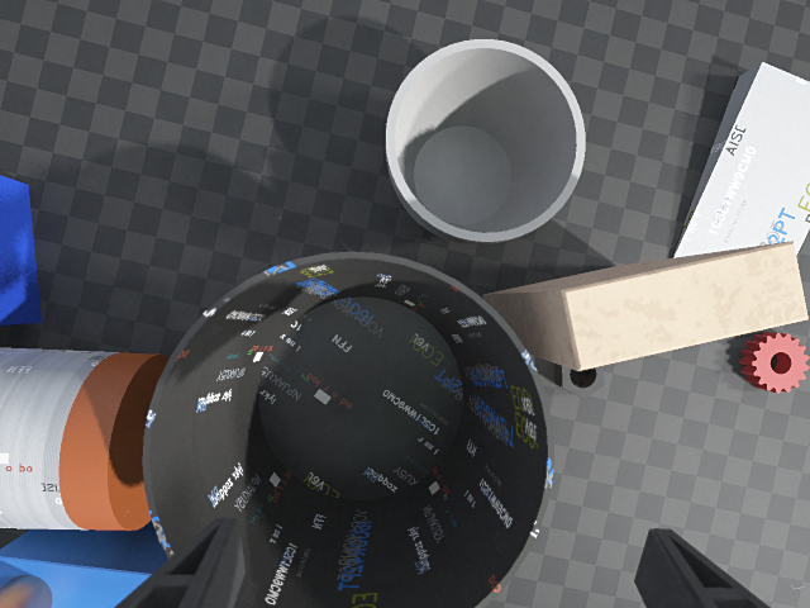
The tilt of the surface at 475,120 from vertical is 26°.
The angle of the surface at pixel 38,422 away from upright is 67°.
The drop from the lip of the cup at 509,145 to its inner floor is 4.9 cm.
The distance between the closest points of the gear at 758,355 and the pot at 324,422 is 13.1 cm.
